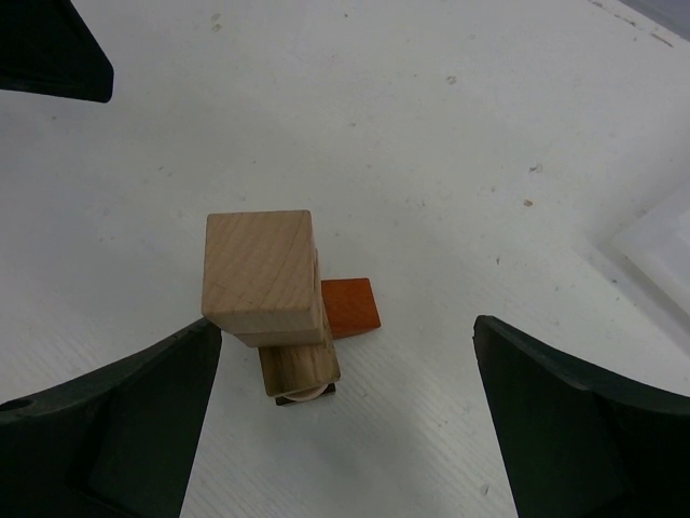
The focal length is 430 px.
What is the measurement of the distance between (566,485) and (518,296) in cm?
17.8

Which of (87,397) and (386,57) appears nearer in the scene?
(87,397)

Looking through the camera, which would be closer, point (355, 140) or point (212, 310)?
point (212, 310)

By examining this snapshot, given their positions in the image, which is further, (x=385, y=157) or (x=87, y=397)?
(x=385, y=157)

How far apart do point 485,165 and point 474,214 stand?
0.038 metres

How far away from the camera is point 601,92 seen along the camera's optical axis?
1.012 ft

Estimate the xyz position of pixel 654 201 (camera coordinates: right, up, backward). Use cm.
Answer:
(20.0, 4.3, -27.8)

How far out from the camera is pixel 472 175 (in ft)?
0.924

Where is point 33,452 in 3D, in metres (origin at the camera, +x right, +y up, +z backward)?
(-0.047, -0.027, -0.061)

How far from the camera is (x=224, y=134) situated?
28.9 cm

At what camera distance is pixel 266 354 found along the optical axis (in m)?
0.166

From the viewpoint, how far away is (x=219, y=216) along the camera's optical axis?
121 mm

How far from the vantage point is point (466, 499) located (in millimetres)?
217

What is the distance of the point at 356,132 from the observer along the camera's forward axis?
291mm

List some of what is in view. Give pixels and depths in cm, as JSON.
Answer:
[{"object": "wood block tower", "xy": [264, 282], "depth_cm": 11.5}, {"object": "orange block", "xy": [350, 308], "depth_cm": 23.2}]

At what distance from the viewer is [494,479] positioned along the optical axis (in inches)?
8.66

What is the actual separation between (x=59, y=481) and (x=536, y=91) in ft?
1.120

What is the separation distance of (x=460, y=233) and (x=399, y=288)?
0.178 ft
